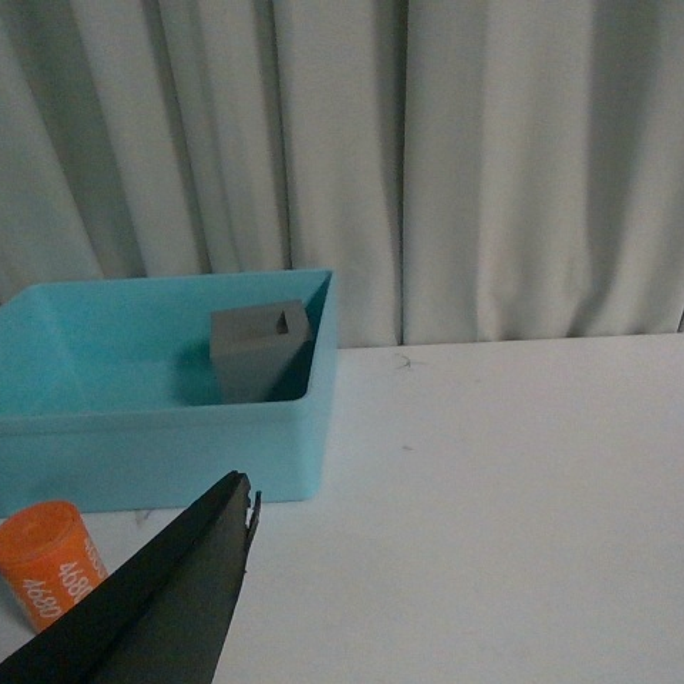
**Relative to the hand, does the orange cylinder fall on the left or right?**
Left

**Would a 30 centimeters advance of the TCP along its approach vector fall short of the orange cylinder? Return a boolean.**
False

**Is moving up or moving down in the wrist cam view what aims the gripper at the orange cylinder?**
Down

